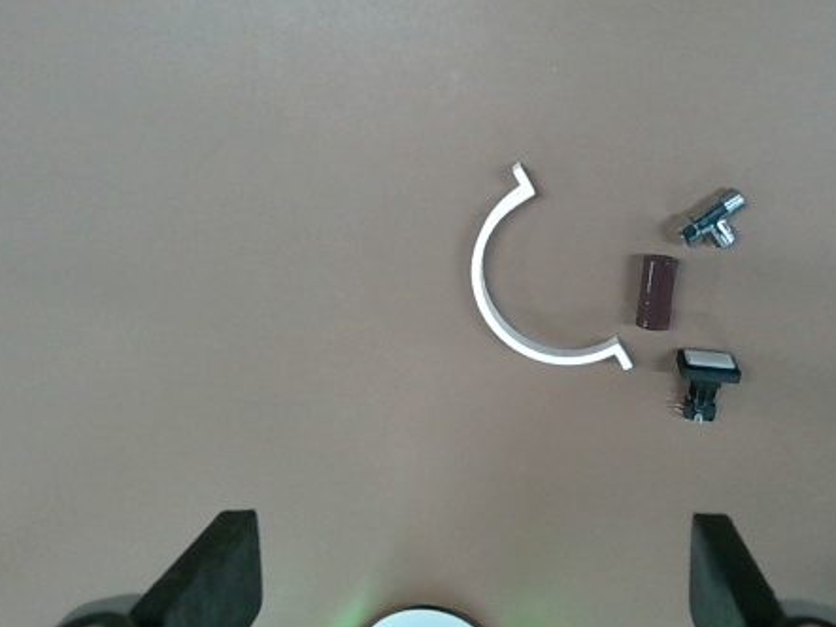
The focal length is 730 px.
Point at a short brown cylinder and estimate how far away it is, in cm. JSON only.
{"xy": [659, 269], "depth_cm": 61.3}
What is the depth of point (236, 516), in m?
0.146
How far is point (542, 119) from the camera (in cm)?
61.0
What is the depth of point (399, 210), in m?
0.632
